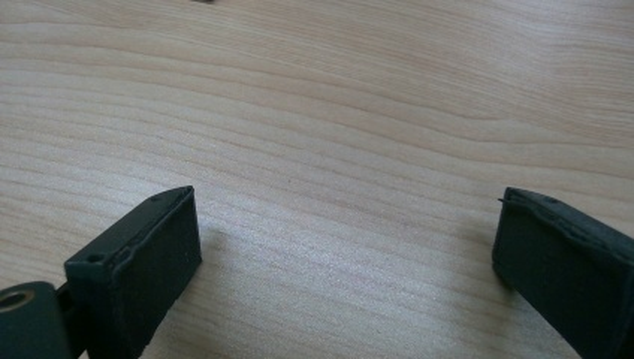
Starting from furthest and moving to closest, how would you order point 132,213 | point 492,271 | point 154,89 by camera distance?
point 154,89 → point 492,271 → point 132,213

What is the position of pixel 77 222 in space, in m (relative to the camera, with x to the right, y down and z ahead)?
(-0.077, 0.014, 0.104)

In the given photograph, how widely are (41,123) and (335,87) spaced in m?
0.112

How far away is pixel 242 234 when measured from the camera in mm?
102

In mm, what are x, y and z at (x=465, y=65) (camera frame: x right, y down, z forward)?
(61, -47, 133)

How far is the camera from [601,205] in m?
0.106

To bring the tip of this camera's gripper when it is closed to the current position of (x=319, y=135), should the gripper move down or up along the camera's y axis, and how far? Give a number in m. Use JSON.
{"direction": "up", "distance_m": 0.022}

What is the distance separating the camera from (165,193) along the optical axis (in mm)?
80

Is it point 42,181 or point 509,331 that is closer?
point 509,331

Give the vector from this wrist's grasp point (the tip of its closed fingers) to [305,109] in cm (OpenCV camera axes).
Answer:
(-1.3, -3.3, 1.1)

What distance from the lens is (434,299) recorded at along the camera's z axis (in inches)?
3.66

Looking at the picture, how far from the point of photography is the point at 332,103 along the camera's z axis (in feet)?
0.408

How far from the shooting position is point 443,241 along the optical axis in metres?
0.100

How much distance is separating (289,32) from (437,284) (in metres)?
0.117

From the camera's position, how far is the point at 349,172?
11.1cm

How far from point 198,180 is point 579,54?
161mm

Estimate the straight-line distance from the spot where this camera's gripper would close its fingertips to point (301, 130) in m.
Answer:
0.029

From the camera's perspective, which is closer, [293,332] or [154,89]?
[293,332]

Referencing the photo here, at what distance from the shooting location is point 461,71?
0.131 m

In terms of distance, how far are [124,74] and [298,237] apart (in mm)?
100

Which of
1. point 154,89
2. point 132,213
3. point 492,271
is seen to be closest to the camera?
point 132,213

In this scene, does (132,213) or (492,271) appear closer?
(132,213)

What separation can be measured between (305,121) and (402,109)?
0.121 feet

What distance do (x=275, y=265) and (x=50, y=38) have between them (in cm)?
14.4

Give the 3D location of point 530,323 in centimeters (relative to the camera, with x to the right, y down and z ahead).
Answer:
(6.0, 4.0, 9.0)

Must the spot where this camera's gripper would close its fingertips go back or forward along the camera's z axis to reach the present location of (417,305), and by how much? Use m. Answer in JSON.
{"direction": "back", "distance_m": 0.020}

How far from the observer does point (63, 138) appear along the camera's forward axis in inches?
4.66
